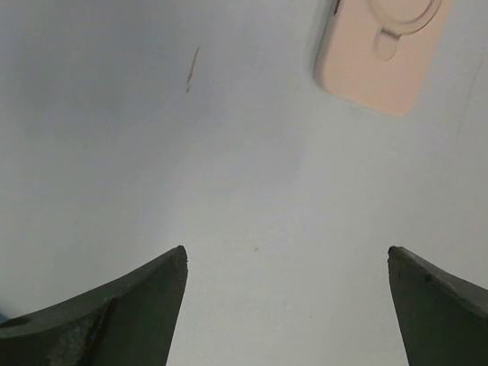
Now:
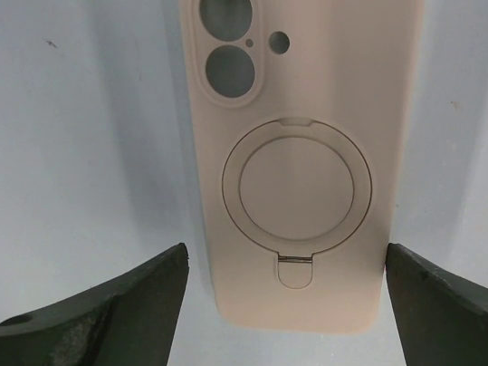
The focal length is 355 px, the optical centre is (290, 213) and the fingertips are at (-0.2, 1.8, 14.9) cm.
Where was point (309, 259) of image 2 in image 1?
[397, 38]
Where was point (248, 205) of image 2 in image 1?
out of view
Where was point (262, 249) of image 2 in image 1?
[374, 21]
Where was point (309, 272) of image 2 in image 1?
[393, 49]
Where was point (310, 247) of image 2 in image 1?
[402, 29]
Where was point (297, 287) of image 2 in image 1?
[383, 59]
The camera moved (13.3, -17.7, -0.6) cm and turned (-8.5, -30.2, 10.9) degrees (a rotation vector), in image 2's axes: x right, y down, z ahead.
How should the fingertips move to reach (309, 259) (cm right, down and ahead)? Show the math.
Same point in image 1: (397, 38)
Lens distortion: small
With the camera's turn undone = (397, 38) rotated by (8.5, 30.2, -10.9) degrees = (633, -172)
Parallax in y = -172 - 259 = -431 px
Pixels from centre = -172 - 213 = -385 px
Depth = (focal length * move down - pixels from centre * move ahead) / parallax = (355 * (-17.7) - (-385) * (-0.6)) / (-431) = (-6283.5 - 231) / (-431) = -6514.5 / (-431) = 15.1 cm
Right of the camera = (x - centre x) * depth / focal length = (309 - 290) * 15.1 / 355 = 0.8 cm
Down from the camera = (y - centre y) * depth / focal length = (259 - 213) * 15.1 / 355 = 2.0 cm
Offset = (right, down, depth) - fingertips = (0.8, 2.0, 15.1) - (-0.2, 1.8, 14.9) = (1.0, 0.2, 0.2) cm
Between the fingers? yes
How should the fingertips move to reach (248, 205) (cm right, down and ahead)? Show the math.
Same point in image 1: out of view, so can't triangulate
Estimated depth ~ 14.1 cm
Right of the camera = (x - centre x) * depth / focal length = (248 - 290) * 14.1 / 355 = -1.7 cm
Down from the camera = (y - centre y) * depth / focal length = (205 - 213) * 14.1 / 355 = -0.3 cm
Offset = (right, down, depth) - fingertips = (-1.7, -0.3, 14.1) - (-0.2, 1.8, 14.9) = (-1.5, -2.1, -0.8) cm
Between the fingers? no
